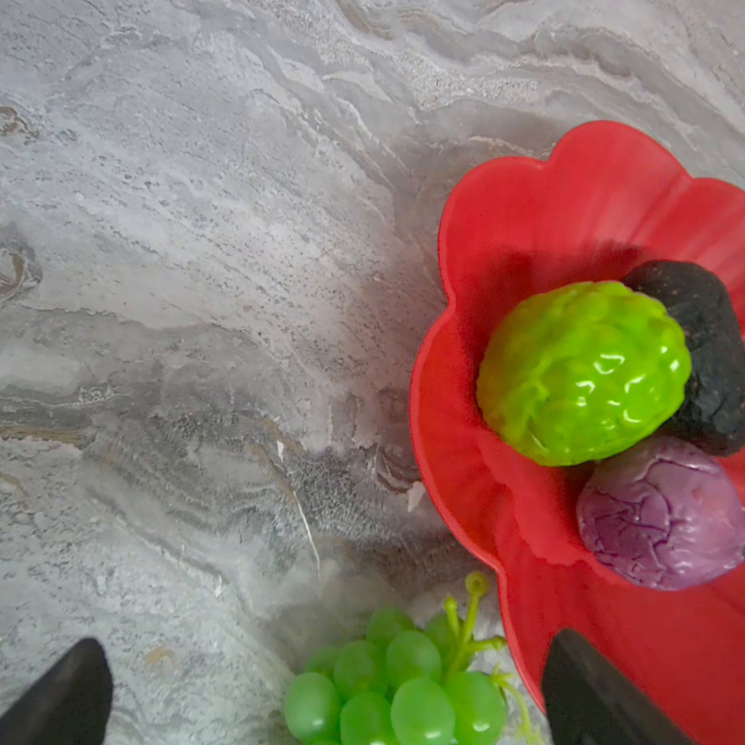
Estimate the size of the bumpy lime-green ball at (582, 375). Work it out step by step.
Actual size ~ 6.4 cm
Opposite edges: (556, 289), (608, 456)
Apparent size = sqrt((608 - 556)**2 + (456 - 289)**2) = 175 px
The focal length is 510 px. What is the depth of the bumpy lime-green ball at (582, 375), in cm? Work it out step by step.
Depth = focal length * actual size / apparent size = 510 * 6.4 / 175 = 18.7 cm
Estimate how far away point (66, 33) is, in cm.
22.2
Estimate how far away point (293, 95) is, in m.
0.251
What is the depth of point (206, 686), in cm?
18.0
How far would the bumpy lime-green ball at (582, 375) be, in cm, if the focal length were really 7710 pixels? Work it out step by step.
Depth = focal length * actual size / apparent size = 7710 * 6.4 / 175 = 282.0 cm
